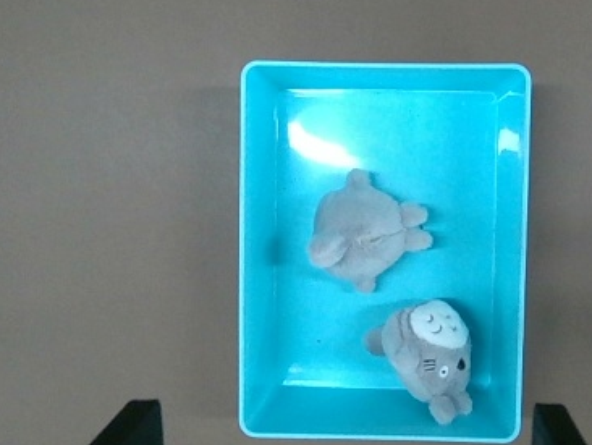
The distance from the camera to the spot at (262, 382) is 23.7 inches.
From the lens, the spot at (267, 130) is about 23.6 inches away.
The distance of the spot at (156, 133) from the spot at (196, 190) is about 2.7 inches.
